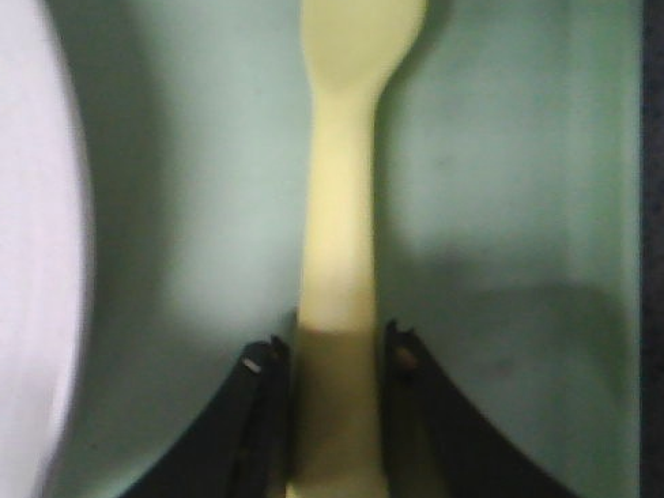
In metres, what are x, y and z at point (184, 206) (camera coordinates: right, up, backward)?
(-0.029, 0.009, -0.132)

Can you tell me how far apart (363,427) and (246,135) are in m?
0.065

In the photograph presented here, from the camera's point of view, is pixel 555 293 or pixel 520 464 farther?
pixel 555 293

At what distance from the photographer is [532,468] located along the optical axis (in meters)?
0.075

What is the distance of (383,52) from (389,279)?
4.3 cm

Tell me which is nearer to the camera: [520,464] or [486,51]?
[520,464]

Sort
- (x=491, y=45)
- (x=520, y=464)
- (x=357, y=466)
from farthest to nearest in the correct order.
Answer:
(x=491, y=45), (x=357, y=466), (x=520, y=464)

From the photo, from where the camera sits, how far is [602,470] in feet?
0.416

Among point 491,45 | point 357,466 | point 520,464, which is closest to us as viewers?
point 520,464

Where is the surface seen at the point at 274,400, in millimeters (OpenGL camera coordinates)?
(-8, -21, -94)

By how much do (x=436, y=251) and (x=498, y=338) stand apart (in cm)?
2.0

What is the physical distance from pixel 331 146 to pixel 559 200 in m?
0.044

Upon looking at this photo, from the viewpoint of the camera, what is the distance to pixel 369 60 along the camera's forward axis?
11.9 centimetres

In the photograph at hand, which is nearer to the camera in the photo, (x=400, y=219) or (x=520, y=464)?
(x=520, y=464)

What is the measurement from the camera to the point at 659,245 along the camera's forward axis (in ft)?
0.420

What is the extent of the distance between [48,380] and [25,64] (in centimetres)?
5.4

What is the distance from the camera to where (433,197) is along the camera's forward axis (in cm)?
12.8

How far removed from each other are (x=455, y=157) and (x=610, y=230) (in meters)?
0.031

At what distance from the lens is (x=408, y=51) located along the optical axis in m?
0.128

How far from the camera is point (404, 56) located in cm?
12.8

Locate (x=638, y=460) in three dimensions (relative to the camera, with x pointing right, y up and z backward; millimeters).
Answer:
(56, -39, -128)

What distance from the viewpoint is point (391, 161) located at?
0.422 ft

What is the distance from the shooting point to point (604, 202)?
0.123 meters
